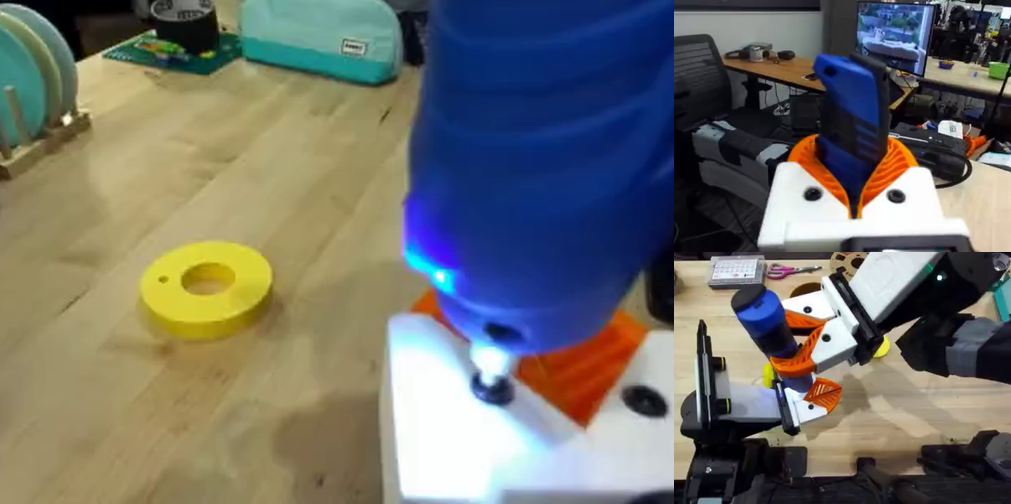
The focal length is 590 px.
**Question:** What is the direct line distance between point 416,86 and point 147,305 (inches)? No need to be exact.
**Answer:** about 20 inches

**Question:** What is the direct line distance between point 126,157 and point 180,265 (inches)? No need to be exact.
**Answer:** about 8 inches

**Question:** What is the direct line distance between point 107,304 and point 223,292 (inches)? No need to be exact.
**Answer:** about 3 inches

